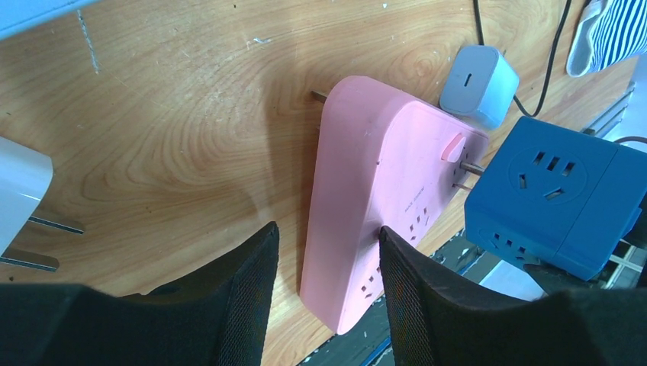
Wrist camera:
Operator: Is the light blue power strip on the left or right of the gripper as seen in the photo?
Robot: left
